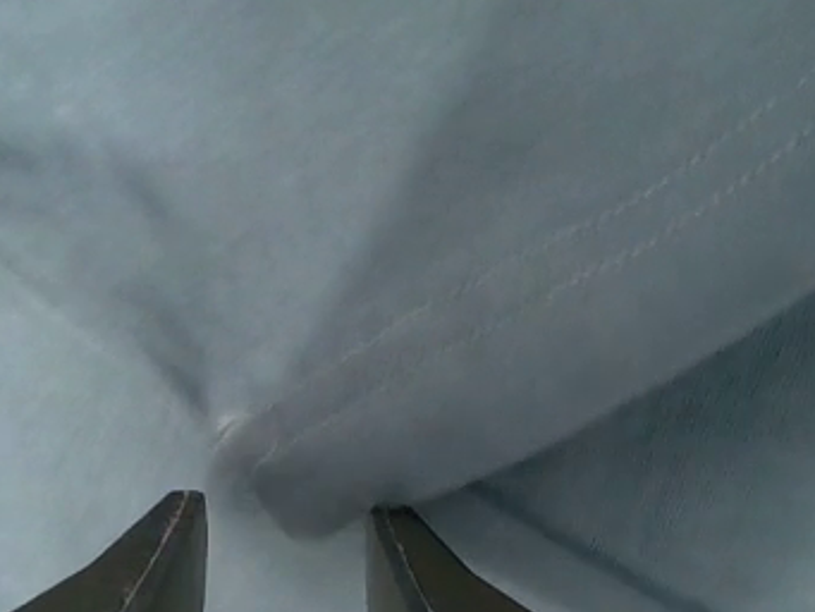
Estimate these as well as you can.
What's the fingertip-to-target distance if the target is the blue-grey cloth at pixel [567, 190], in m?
Roughly 0.065 meters.
